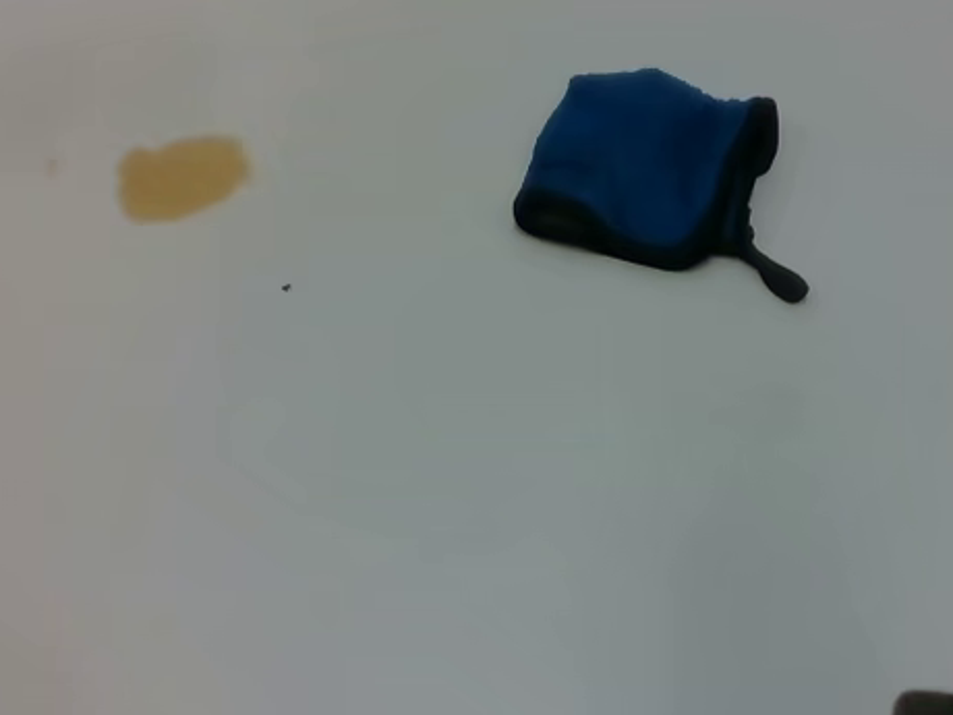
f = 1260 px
The breadth of the stain seen at 185,177 is about 6.4 centimeters.
The estimated depth of the stain seen at 185,177 from the camera is 63.9 centimeters.
